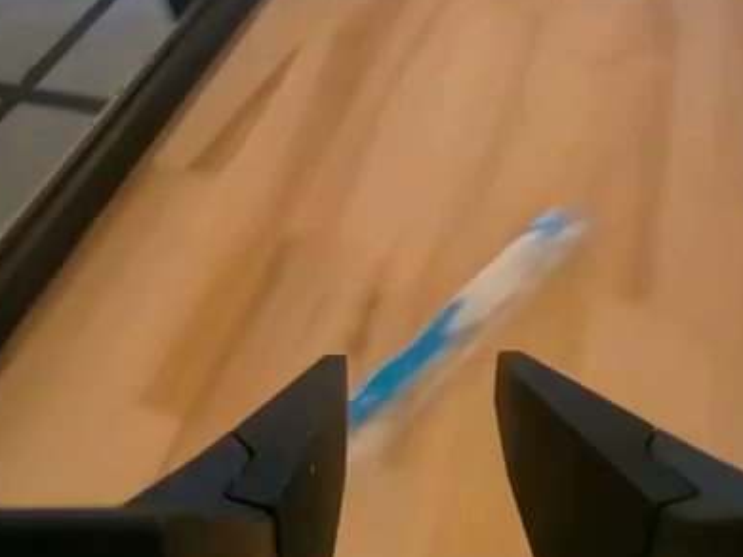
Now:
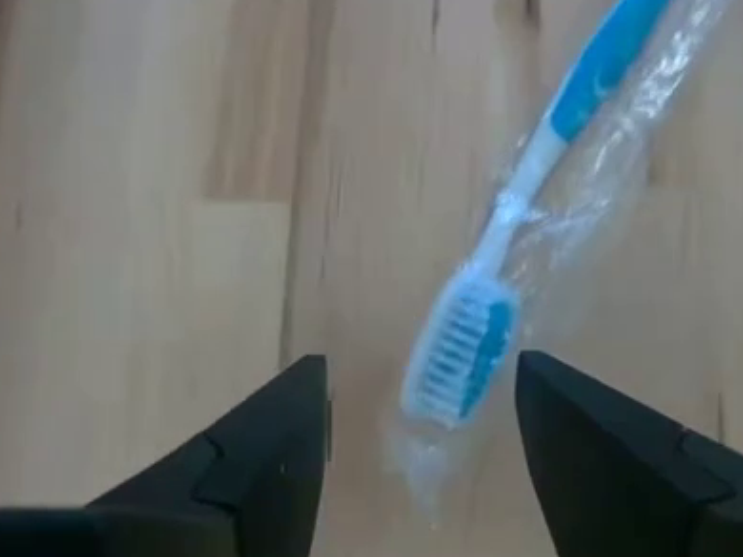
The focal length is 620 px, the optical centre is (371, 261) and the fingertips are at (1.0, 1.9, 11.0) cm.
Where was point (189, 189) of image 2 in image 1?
[129, 400]
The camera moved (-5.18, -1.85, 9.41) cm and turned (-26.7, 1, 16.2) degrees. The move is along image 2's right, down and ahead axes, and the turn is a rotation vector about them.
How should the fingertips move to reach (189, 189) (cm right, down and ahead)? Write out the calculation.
Match in image 1: (129, 400)
Lens distortion: small
Without the rotation = (129, 400) rotated by (26.7, -1, -16.2) degrees = (128, 174)
Parallax in x = 128 − 189 = -61 px
Pixels from centre = 128 − 371 = -243 px
Depth = (focal length × move right − pixels from centre × move ahead) ÷ parallax = (620 × (-5.18) − (-243) × 9.41) ÷ (-61) = (-3211.6 − (-2286.63)) ÷ (-61) = -924.97 ÷ (-61) = 15.2 cm
Right of the camera = (x − centre x) × depth ÷ focal length = (189 − 371) × 15.2 ÷ 620 = -4.5 cm
Down from the camera = (y − centre y) × depth ÷ focal length = (189 − 261) × 15.2 ÷ 620 = -1.8 cm
Offset = (right, down, depth) − fingertips = (-4.5, -1.8, 15.2) − (1.0, 1.9, 11.0) = (-5.5, -3.7, 4.2) cm
Between the fingers? no
